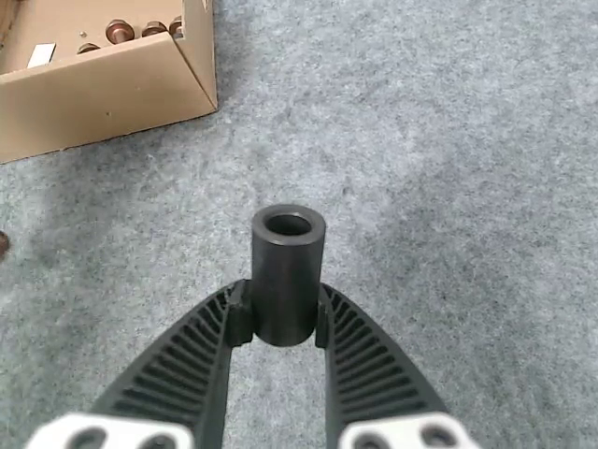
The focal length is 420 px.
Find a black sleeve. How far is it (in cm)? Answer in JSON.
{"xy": [288, 276], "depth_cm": 11.2}
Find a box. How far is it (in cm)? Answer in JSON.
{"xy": [103, 98], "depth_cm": 26.4}
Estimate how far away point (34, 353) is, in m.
0.25
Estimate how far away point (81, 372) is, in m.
0.24
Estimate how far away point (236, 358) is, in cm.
22.5
